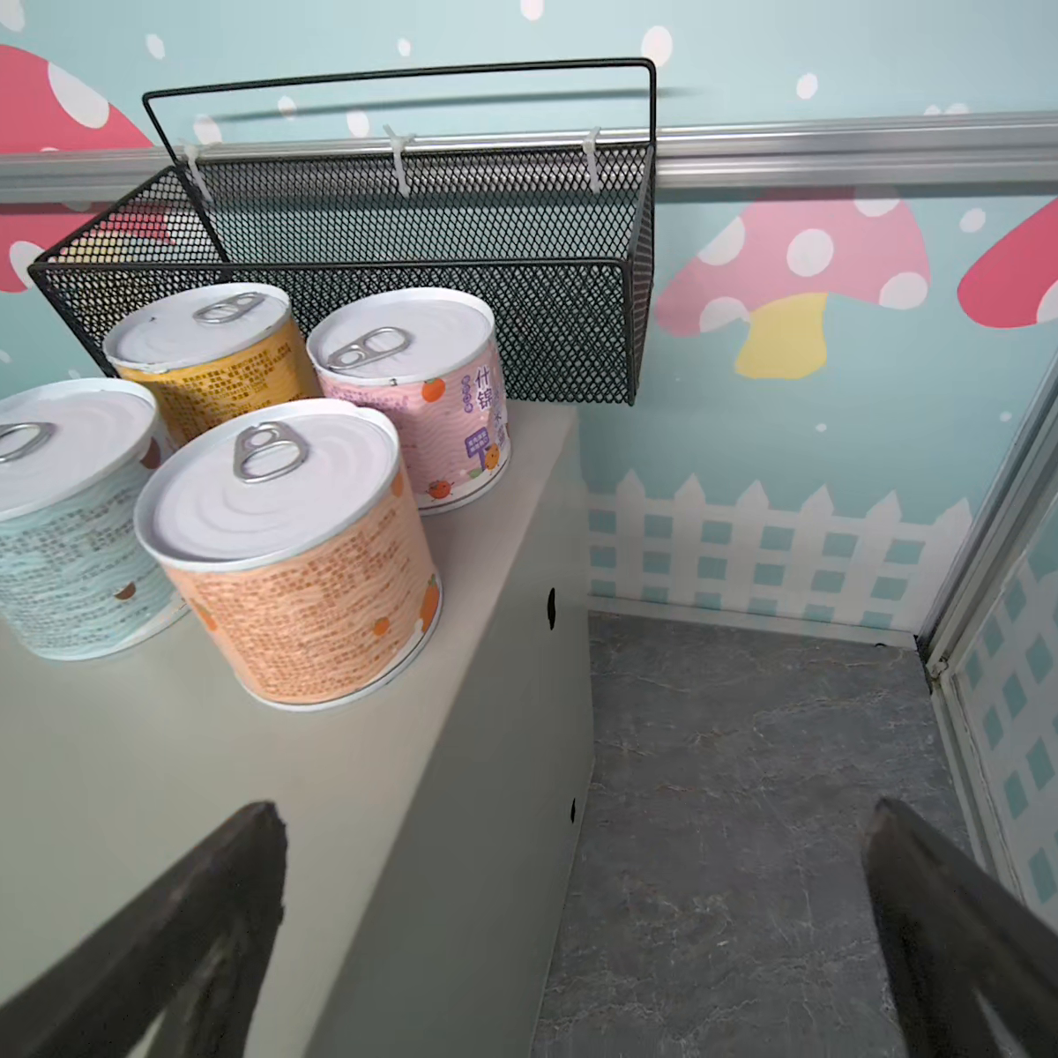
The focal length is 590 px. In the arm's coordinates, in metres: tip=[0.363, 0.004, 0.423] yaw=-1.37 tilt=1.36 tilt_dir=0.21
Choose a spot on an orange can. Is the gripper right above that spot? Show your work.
Orange can: at (290, 549)
Spot straight below the gripper: (577, 979)
Offset right in the image ≈ -0.071 m
Offset up in the image ≈ 0.072 m
Image right, in the arm's axes = (cos(yaw), sin(yaw)) = (cos(-1.37), sin(-1.37)) = (0.199, -0.980)
Image up, in the arm's axes = (-sin(yaw), cos(yaw)) = (0.980, 0.199)
Move = offset right · image right + offset up · image up = -0.071 · (0.199, -0.980) + 0.072 · (0.980, 0.199) = (0.056, 0.084) m
New position = tip + move = (0.363, 0.004) + (0.056, 0.084) = (0.419, 0.088) m
Length of the move = √(0.056² + 0.084²) = 0.101 m
Lined up (within 0.02 m)? 0.101 ≥ 0.02, so no
